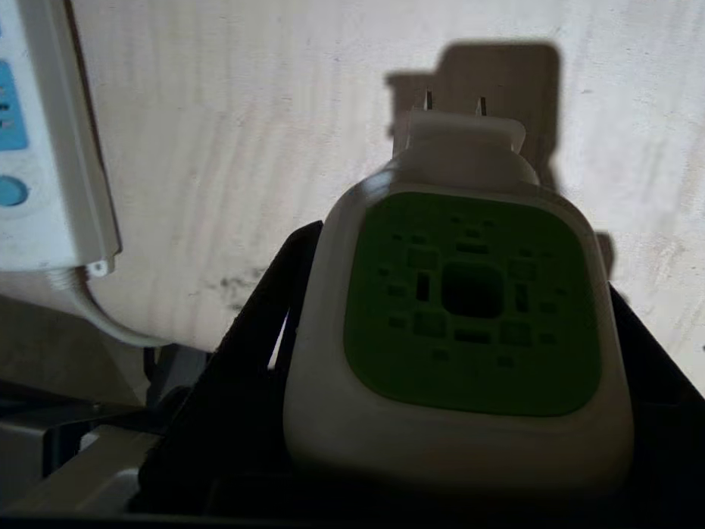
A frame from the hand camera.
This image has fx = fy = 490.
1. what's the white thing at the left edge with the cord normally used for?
powering several plugged-in devices
2. Do you think point (x=394, y=281) or the round blue button @ (x=3, y=190) is closer to the camera?
point (x=394, y=281)
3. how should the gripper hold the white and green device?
by its white sides, clear of the prongs
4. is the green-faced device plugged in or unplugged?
unplugged, prongs exposed
5. How much extra distance from the camera does point (x=677, y=194) have compared with point (x=531, y=479) (inches)? Roughly is fine.
5
